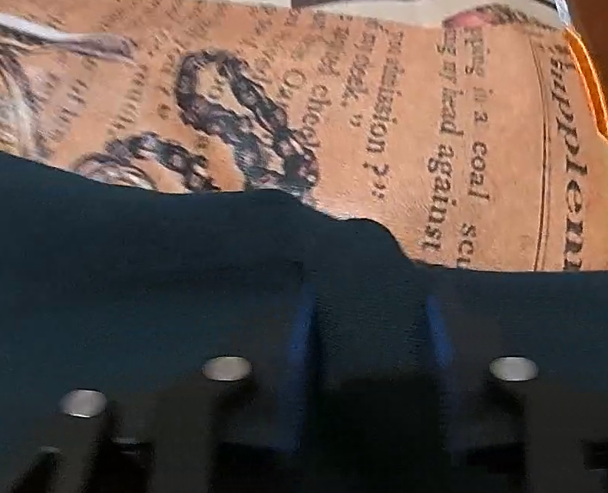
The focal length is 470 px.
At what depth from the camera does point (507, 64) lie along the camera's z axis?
0.637 ft

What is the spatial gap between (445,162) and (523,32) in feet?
0.330

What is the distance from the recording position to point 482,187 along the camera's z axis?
0.173m

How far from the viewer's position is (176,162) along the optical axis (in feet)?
0.593

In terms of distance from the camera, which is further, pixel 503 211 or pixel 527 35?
pixel 527 35

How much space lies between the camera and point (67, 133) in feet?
0.602

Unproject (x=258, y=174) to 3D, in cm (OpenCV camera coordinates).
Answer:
(-1.7, -2.7, 17.8)

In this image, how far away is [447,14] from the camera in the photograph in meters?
0.205

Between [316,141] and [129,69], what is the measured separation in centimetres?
9.3

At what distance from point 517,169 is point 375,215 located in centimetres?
6.3

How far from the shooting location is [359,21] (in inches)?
7.97

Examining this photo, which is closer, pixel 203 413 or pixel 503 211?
pixel 203 413

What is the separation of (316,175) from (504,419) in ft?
0.401

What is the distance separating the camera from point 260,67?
19.1 cm

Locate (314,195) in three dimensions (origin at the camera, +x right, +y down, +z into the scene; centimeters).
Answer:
(0.4, -1.9, 17.4)

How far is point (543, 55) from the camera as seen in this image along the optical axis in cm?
20.4

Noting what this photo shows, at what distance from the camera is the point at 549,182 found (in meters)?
0.176

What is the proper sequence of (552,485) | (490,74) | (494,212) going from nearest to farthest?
1. (552,485)
2. (494,212)
3. (490,74)

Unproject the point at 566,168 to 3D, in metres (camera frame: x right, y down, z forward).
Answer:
(0.112, -0.031, 0.180)

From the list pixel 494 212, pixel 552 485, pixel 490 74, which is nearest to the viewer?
pixel 552 485

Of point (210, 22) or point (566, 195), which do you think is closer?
point (566, 195)

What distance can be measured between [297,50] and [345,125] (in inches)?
1.74

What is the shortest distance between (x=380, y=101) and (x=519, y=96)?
2.59 inches
